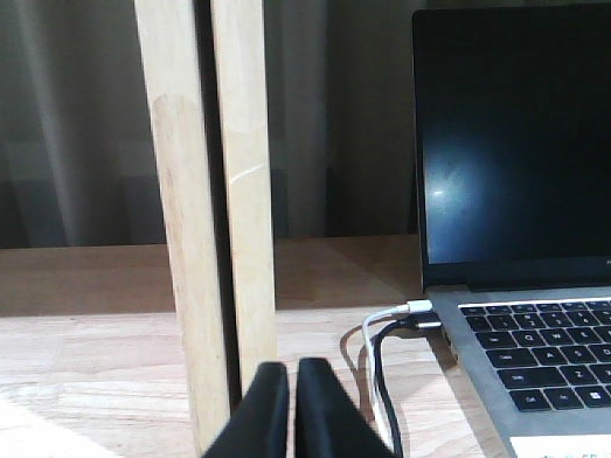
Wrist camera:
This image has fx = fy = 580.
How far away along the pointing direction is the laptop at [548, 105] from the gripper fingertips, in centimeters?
Around 35.4 centimeters forward.
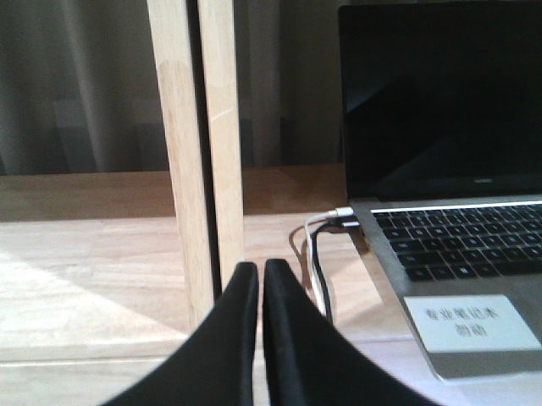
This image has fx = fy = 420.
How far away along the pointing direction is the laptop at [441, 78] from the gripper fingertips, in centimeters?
Around 37.0 centimeters forward.
